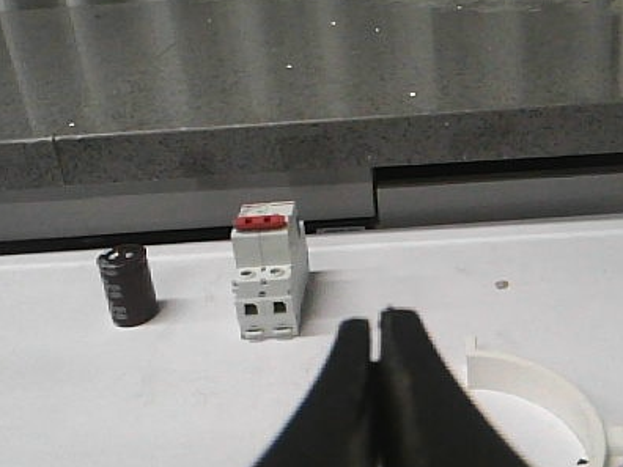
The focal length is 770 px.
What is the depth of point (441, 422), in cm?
8.2
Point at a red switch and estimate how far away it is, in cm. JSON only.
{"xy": [249, 220], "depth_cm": 47.2}
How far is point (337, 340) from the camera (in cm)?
10.5
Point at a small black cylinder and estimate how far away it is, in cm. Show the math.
Position in the image: (123, 268)
Opposite edges: (119, 246), (136, 324)
Apparent span = √((136 - 119)² + (324 - 246)²) = 80 px
Physical span ≈ 5.2 cm
Depth = focal length × physical span / apparent span = 770 × 5.2 / 80 = 50.0 cm
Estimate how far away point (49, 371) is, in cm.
47.1
